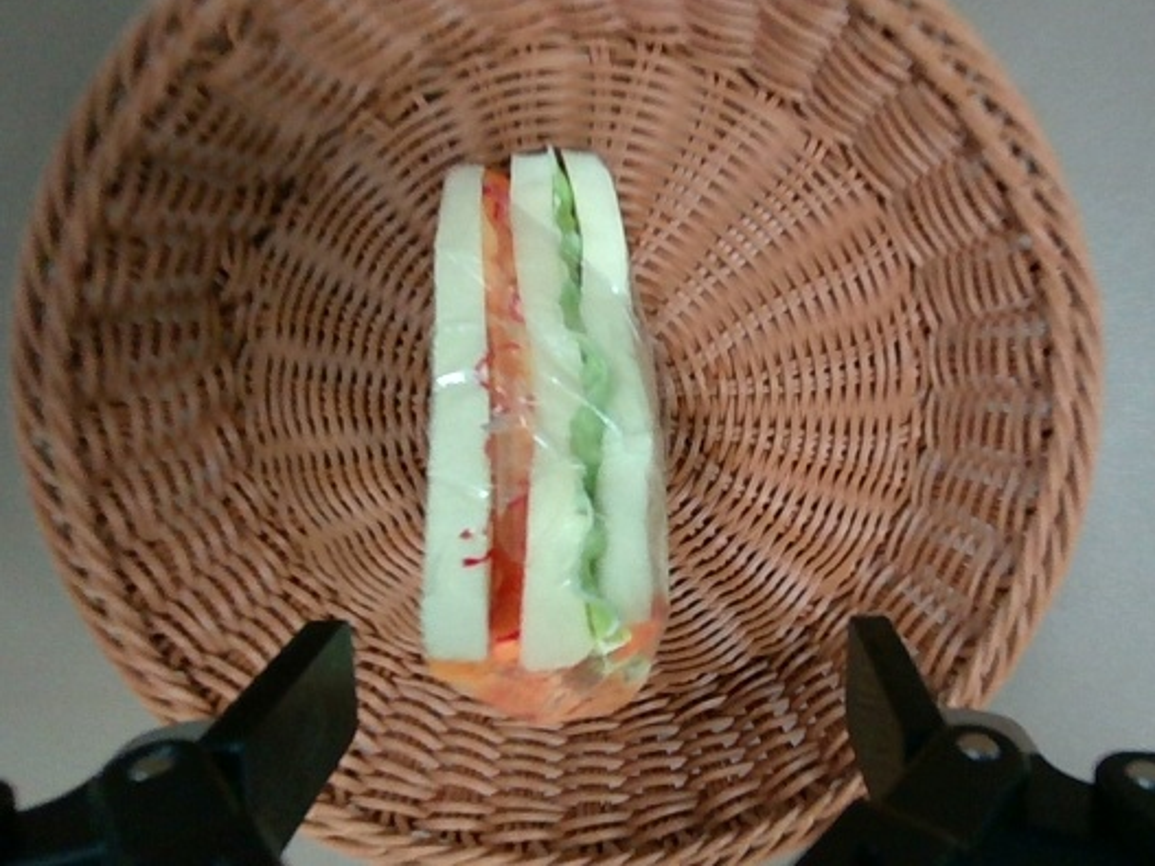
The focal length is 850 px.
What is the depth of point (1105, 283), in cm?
28.0
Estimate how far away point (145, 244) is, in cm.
23.4
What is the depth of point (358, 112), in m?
0.253
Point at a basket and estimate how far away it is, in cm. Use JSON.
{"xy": [868, 294], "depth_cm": 26.7}
